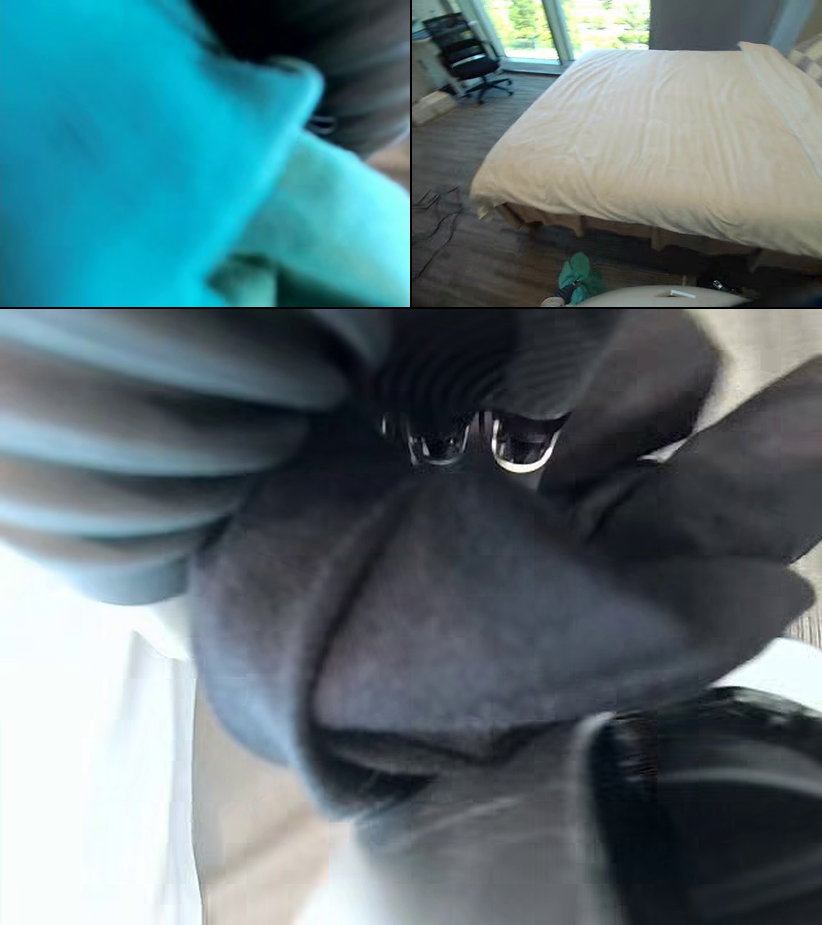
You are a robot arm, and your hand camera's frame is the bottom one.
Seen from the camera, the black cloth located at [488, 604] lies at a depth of 58 mm.
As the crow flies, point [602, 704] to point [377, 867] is 46 mm.
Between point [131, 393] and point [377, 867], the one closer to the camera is point [131, 393].
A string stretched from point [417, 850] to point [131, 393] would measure 74 mm.
